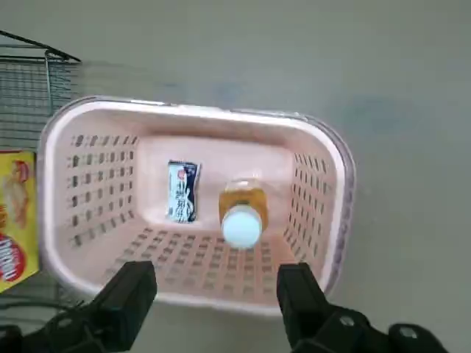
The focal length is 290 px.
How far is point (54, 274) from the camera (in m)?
0.29
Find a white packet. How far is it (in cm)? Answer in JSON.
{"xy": [182, 191], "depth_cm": 41.8}
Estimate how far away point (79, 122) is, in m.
0.28
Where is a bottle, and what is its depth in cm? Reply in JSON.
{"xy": [241, 212], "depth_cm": 27.7}
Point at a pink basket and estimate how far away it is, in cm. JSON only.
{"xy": [96, 191], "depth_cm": 34.3}
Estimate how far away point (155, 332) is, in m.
0.48
